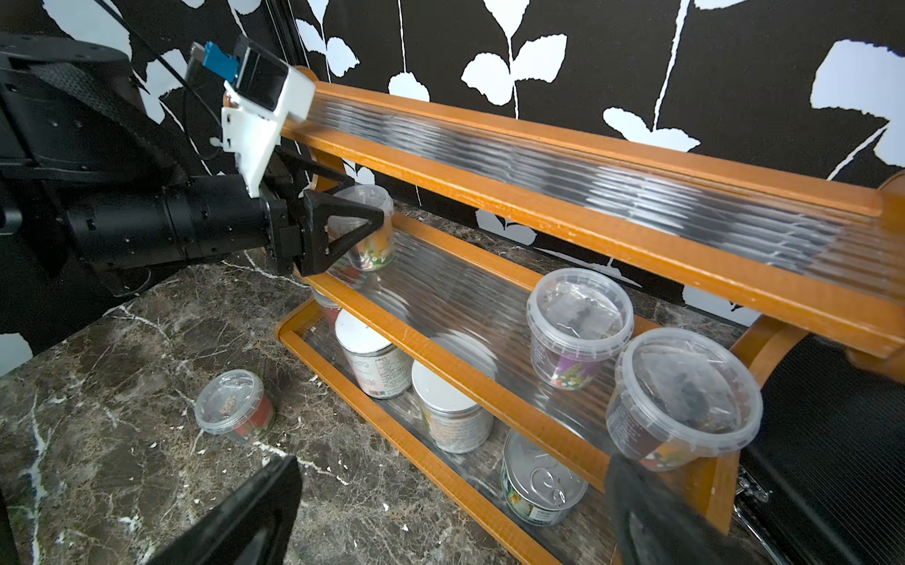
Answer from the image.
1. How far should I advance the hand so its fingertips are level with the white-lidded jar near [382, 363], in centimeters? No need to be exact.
22
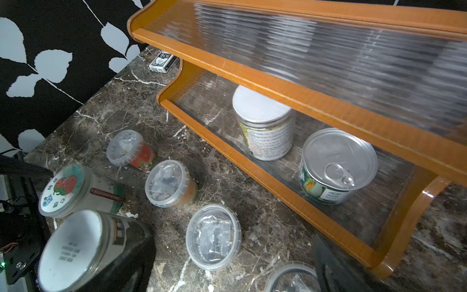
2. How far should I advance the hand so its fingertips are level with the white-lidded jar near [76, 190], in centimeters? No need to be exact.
14
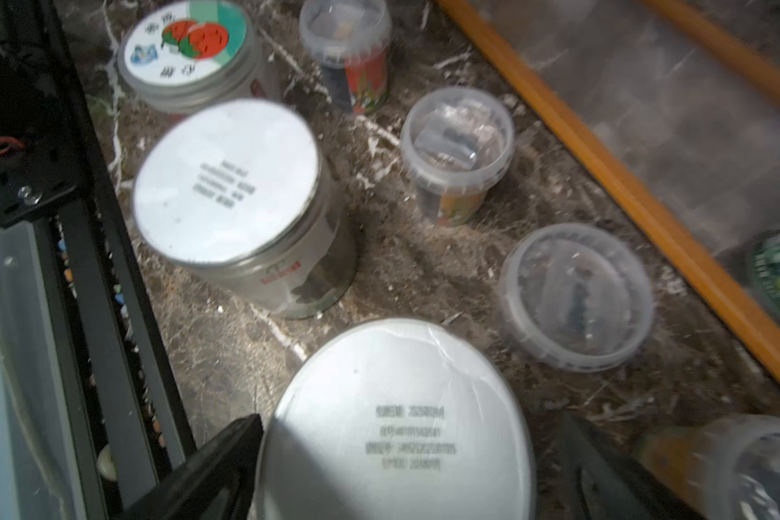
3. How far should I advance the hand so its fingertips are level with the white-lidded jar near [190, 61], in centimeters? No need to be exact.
15
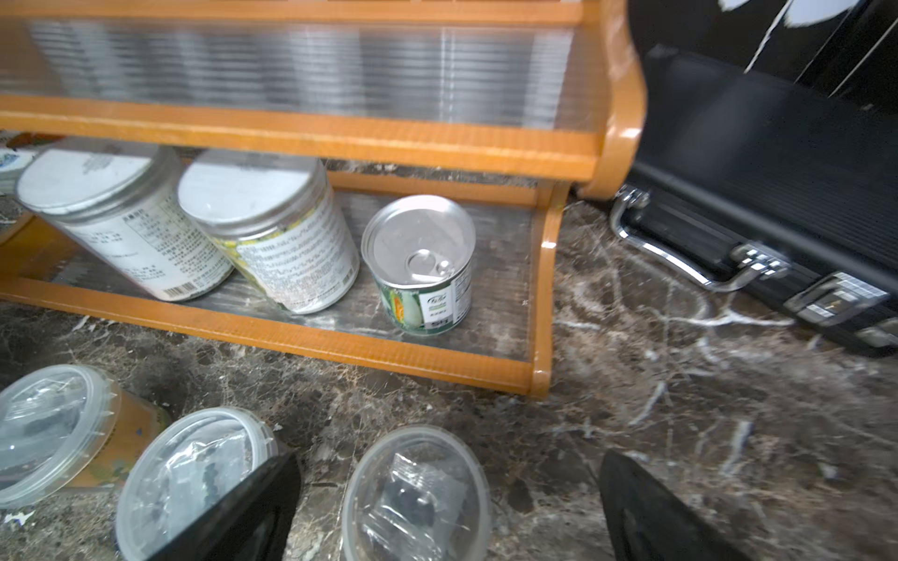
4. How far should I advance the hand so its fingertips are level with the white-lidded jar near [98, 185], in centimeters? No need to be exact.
13
